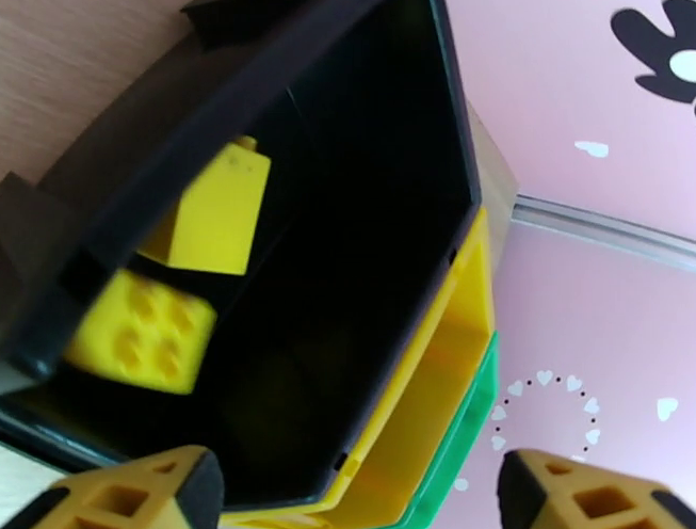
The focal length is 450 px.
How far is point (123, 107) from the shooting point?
109 millimetres

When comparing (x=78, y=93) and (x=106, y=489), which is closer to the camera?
(x=106, y=489)

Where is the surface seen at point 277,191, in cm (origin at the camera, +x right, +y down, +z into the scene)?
(-3.1, -3.2, 19.3)

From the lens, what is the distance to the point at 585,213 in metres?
0.553

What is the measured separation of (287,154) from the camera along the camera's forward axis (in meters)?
0.189

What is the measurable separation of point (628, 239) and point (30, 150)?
2.089 ft

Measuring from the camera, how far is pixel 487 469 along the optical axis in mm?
602

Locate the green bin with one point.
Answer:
(475, 404)

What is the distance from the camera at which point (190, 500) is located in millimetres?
72

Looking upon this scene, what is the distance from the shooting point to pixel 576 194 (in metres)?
0.508

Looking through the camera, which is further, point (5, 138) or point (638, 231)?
point (638, 231)

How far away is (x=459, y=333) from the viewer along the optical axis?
280mm

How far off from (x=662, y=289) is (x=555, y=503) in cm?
59.5

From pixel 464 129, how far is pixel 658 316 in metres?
0.538

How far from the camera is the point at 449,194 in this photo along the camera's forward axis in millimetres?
183

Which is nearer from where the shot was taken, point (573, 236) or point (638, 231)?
point (638, 231)

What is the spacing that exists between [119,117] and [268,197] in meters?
0.091

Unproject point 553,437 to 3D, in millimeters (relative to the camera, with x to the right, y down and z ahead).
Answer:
(297, 253, 561)
